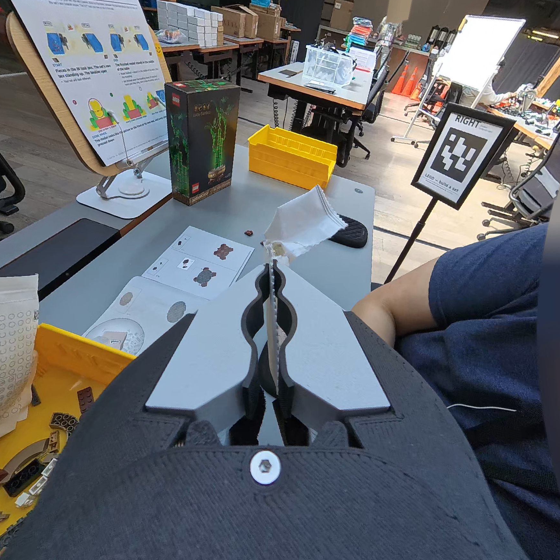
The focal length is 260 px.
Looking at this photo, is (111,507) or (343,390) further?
(343,390)

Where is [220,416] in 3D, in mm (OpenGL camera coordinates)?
(-16, -36, -67)

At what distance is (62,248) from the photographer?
0.52m

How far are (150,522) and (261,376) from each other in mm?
383

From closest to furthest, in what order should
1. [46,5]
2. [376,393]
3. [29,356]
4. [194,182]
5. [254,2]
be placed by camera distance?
1. [376,393]
2. [29,356]
3. [46,5]
4. [194,182]
5. [254,2]

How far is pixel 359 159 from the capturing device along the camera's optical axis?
3517mm

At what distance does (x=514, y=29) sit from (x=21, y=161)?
4822 mm

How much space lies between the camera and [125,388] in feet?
0.22

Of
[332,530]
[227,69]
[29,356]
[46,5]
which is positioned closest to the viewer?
[332,530]

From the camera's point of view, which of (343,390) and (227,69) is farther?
(227,69)

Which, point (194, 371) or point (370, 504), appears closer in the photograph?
point (370, 504)

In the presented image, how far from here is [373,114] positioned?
3.10 meters

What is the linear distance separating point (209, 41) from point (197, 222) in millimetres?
3436

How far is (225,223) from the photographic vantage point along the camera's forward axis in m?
0.69

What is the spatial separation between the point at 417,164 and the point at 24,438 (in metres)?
4.61

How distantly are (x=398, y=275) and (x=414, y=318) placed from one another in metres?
1.67

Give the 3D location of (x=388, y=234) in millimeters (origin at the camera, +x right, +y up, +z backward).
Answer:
(945, 392, -2314)

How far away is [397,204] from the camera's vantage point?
110.04 inches

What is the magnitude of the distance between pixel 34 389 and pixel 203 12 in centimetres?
383.8

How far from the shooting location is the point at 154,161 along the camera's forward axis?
84.1 cm

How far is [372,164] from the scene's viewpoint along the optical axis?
3490mm

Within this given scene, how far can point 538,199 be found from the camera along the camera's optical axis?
220.9cm

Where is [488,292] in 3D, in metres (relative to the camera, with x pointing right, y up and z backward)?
(0.260, -0.016, -0.330)
